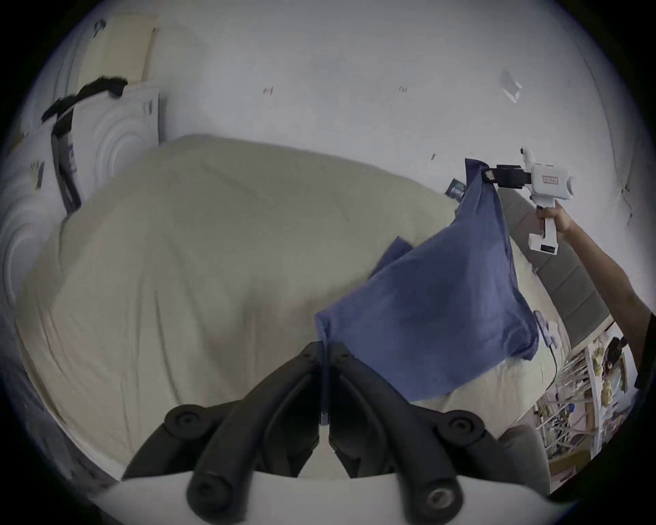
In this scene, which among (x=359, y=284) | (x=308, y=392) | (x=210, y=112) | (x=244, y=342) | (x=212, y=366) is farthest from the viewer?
(x=210, y=112)

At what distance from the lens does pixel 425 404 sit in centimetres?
19.8

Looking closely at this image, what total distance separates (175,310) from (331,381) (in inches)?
9.30

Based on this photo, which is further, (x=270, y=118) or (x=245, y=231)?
(x=270, y=118)

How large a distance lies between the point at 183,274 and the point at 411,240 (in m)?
0.501

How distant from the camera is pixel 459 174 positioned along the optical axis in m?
0.991

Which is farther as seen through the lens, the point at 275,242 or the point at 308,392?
the point at 275,242

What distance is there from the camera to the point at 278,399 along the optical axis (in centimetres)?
6.0

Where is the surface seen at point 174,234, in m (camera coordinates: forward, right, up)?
(0.278, -0.280, 0.052)

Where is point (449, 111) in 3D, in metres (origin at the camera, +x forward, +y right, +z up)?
(0.714, 0.673, 0.843)

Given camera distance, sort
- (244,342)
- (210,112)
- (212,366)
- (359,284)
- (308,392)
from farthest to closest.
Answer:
(210,112), (359,284), (244,342), (212,366), (308,392)

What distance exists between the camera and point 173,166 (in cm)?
43.8

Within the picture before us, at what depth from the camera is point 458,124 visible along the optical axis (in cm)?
76.0

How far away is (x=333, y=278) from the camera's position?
31.7cm

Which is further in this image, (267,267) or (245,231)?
(245,231)

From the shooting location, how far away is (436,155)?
0.919 m

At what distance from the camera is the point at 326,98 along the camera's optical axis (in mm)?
713

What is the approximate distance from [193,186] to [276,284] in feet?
1.201

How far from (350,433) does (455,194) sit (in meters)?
1.448

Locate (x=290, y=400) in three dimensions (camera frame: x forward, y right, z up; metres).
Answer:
(0.064, -0.015, -0.054)

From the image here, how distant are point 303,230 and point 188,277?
22.5 cm

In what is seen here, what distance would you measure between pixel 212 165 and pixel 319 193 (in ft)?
1.163

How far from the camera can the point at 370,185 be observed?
0.673m
